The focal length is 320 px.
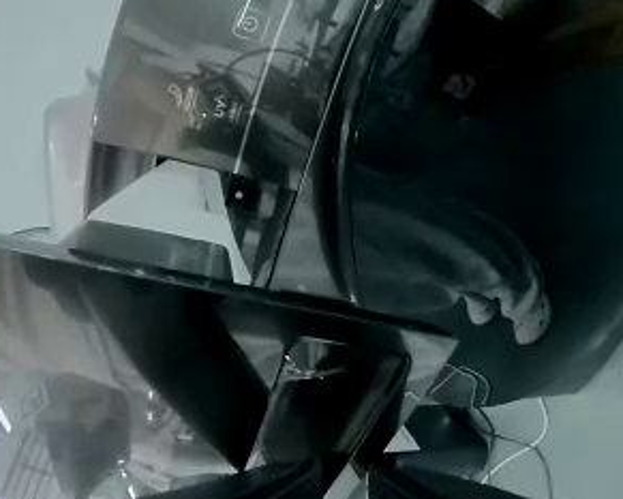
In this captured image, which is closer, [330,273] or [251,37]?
[251,37]

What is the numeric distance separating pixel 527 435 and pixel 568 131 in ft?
2.139

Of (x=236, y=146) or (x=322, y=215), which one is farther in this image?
(x=322, y=215)

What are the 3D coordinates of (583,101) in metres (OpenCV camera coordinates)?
(0.440, -0.266, 0.417)

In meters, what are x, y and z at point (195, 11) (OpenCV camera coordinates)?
(-0.067, -0.136, 0.165)

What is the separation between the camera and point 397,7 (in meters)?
0.158

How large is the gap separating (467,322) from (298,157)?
44.2 centimetres

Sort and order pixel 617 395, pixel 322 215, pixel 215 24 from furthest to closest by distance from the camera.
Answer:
pixel 617 395, pixel 322 215, pixel 215 24

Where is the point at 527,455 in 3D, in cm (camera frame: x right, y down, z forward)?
(50.0, 47.0, 55.6)

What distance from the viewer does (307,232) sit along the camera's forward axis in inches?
9.00

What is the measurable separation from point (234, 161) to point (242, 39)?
72 mm

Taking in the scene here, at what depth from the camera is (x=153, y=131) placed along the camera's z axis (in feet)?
0.608

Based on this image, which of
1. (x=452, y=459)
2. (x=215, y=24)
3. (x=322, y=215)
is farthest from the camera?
(x=452, y=459)

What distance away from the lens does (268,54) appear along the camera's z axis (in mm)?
180

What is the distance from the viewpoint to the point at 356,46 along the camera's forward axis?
175 millimetres

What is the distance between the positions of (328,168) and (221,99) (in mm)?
78

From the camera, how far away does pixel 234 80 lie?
0.183 m

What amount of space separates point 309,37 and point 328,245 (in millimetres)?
137

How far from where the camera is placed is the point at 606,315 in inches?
15.08

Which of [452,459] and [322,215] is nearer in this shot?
[322,215]

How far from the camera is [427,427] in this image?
68.9 cm

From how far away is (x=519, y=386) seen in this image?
399 millimetres

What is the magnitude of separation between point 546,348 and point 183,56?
1.840 ft
